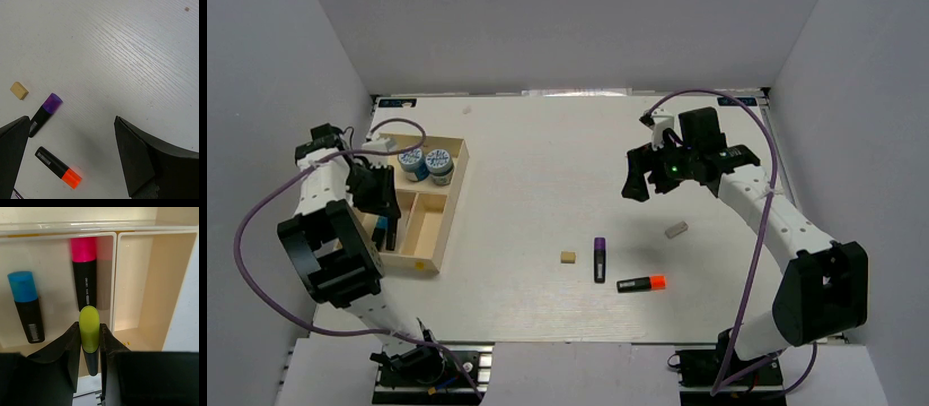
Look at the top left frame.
Q: What's the grasp width for the tan eraser seen at x=19, y=90? Reply in plain English.
A: In reality, the tan eraser seen at x=19, y=90 is 25 mm wide.
Q: For this image, determine the depth of the purple highlighter seen at x=45, y=114. Reply in plain English.
A: The distance from the camera to the purple highlighter seen at x=45, y=114 is 313 mm.
Q: How long is the tan eraser seen at x=19, y=90 from one end to the other? Reply in plain English.
A: The actual length of the tan eraser seen at x=19, y=90 is close to 35 mm.
